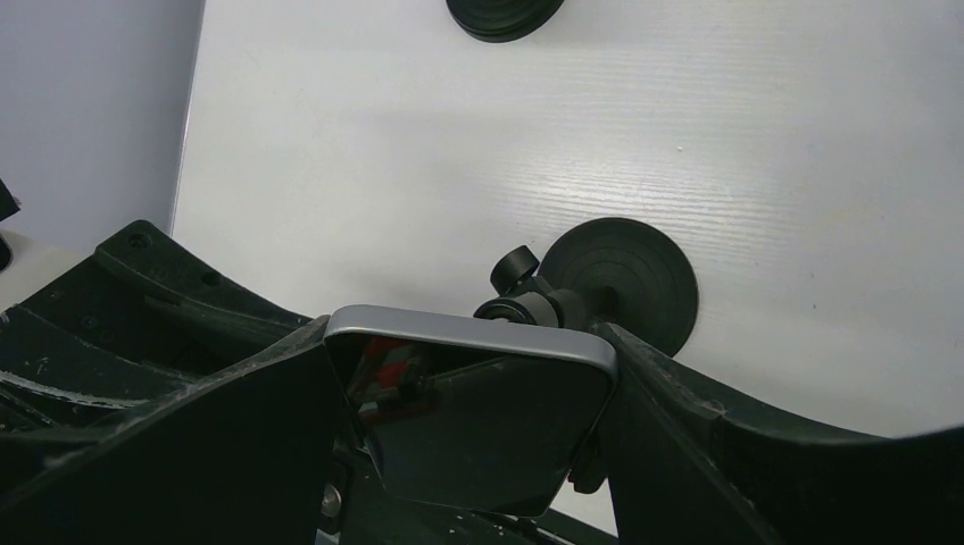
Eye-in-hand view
[INFO] the black base plate at (614, 254) along-axis offset from the jaw tips: 145 millimetres.
[INFO] lateral correction for the black base plate at (614, 254): Right.
[INFO] the phone lateral displacement relative to the gripper: 2 millimetres to the right.
